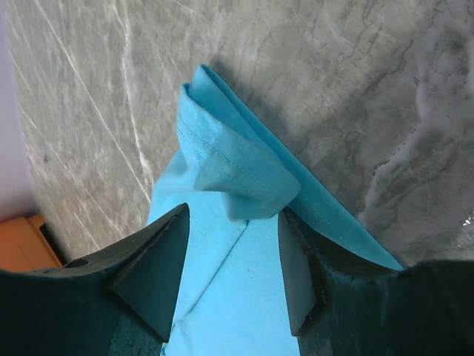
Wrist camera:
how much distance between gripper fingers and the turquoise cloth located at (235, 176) 19 mm.
